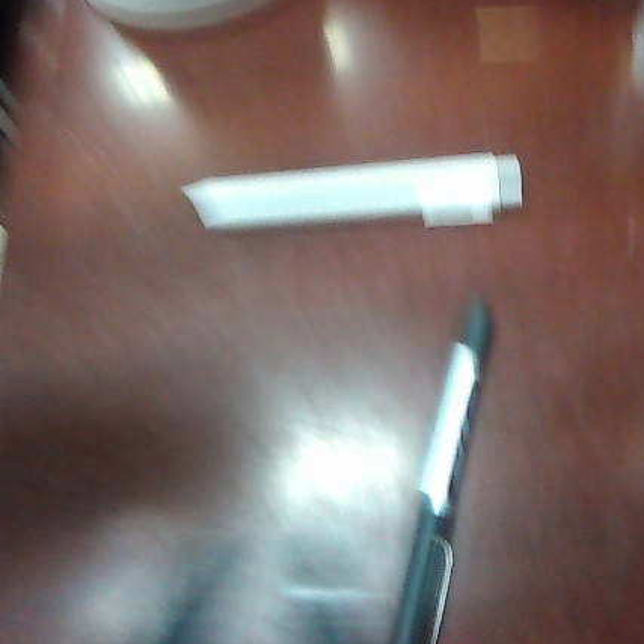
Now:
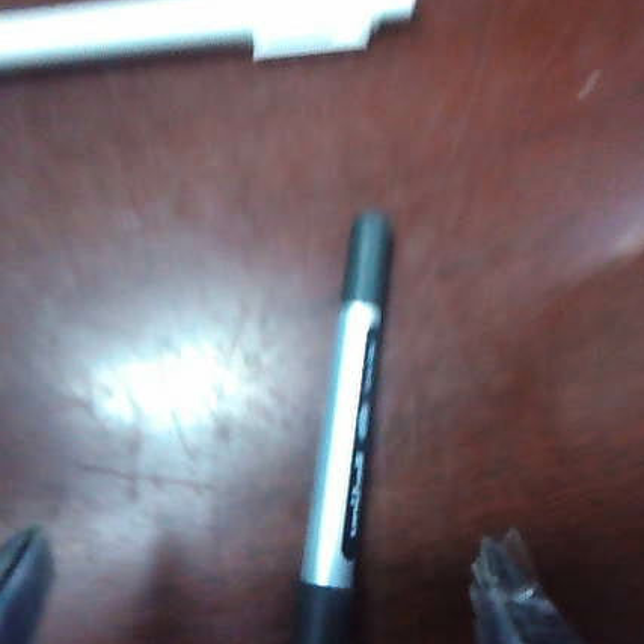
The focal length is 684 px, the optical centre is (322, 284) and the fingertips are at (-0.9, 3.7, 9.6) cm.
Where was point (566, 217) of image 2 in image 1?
[609, 322]
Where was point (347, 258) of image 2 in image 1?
[463, 319]
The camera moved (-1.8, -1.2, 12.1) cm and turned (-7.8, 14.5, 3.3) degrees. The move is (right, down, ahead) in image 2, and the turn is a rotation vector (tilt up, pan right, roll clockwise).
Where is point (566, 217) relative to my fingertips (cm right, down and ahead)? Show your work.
Same point in image 1: (609, 322)
Lens distortion: small
Without the rotation = (609, 322) rotated by (7.8, -14.5, -3.3) degrees = (421, 218)
Shift in x = 421 - 566 = -145 px
Pixels from centre = 421 - 322 = 99 px
Depth = (focal length × move right - pixels from centre × move ahead) / shift = (684 × (-1.8) - 99 × 12.1) / (-145) = (-1231.2 - 1197.9) / (-145) = -2429.1 / (-145) = 16.8 cm
Right of the camera = (x - centre x) × depth / focal length = (566 - 322) × 16.8 / 684 = 6.0 cm
Down from the camera = (y - centre y) × depth / focal length = (217 - 284) × 16.8 / 684 = -1.6 cm
Offset = (right, down, depth) - fingertips = (6.0, -1.6, 16.8) - (-0.9, 3.7, 9.6) = (6.9, -5.3, 7.2) cm
Between the fingers? no
